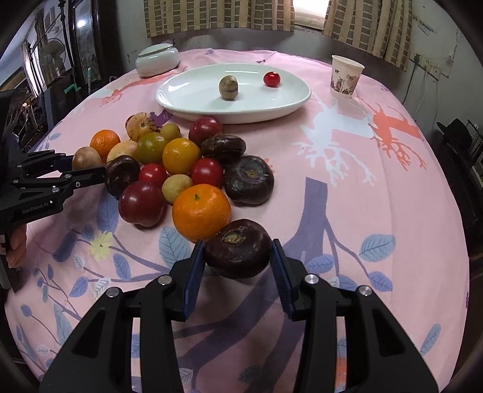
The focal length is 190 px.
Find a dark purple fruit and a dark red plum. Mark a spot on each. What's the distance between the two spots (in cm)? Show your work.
Dark purple fruit: pixel (238, 252), depth ≈ 10.1 cm
Dark red plum: pixel (142, 203), depth ≈ 13.0 cm
Offset in the image plane ≈ 7.9 cm
Depth offset = 13.0 - 10.1 = 2.9 cm
Total distance = √(offset in the image plane² + depth offset²) = √(7.9² + 2.9²) = 8.4 cm
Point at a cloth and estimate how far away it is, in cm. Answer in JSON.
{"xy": [347, 169], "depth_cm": 18.4}
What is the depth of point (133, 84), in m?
0.381
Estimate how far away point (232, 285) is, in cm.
12.4
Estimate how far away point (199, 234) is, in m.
0.125
